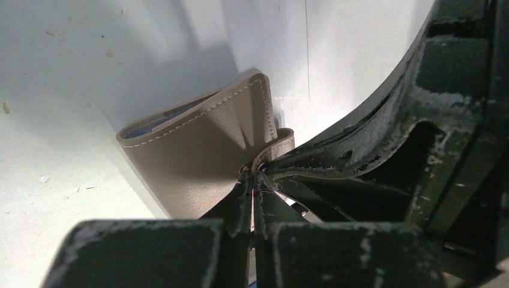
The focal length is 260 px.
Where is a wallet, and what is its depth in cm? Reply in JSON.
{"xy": [189, 146], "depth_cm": 12.2}
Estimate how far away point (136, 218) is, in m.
0.14
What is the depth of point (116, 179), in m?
0.13
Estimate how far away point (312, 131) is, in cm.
18.7
